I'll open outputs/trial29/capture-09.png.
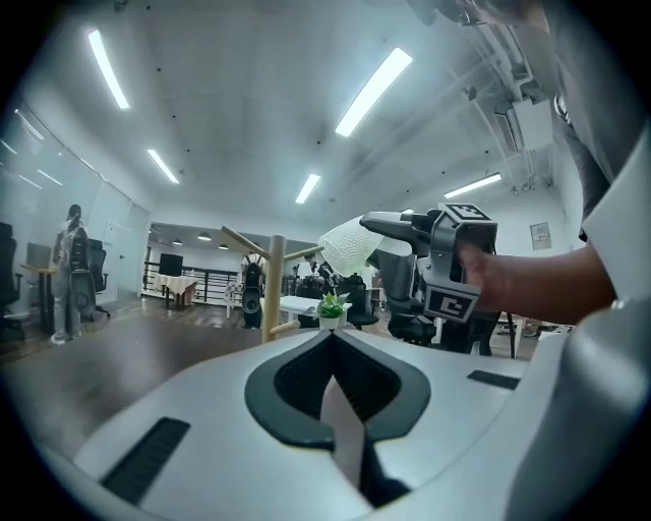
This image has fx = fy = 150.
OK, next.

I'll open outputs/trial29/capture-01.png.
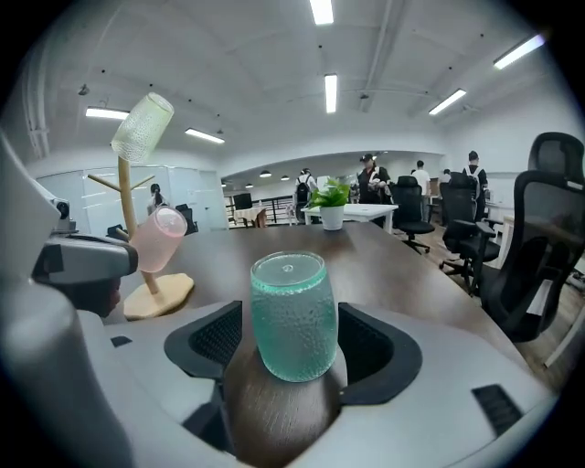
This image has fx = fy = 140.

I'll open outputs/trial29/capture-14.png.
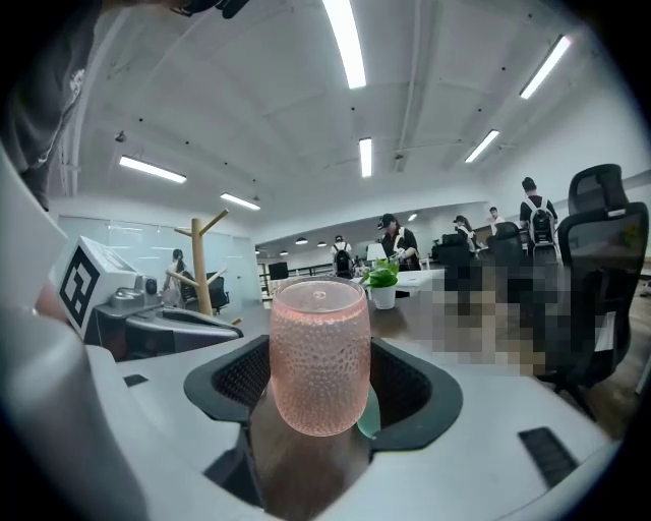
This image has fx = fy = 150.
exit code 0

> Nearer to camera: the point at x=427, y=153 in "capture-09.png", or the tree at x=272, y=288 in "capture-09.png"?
the tree at x=272, y=288 in "capture-09.png"
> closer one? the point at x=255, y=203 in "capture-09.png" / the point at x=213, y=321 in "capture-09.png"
the point at x=213, y=321 in "capture-09.png"
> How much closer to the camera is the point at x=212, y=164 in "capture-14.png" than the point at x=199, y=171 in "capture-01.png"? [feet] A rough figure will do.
4 ft
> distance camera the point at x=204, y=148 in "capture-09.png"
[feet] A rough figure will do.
8 ft
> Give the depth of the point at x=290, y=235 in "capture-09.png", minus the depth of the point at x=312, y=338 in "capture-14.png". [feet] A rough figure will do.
15 ft
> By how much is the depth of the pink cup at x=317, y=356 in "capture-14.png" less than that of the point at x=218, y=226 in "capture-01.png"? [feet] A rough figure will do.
15 ft
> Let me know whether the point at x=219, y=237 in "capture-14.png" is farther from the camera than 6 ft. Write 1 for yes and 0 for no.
1
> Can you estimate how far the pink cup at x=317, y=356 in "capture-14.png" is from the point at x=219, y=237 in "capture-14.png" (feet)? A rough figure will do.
16 ft
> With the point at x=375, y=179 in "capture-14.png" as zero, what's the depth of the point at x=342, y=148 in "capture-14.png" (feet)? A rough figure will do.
-3 ft
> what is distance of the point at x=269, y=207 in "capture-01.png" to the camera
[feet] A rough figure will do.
16 ft
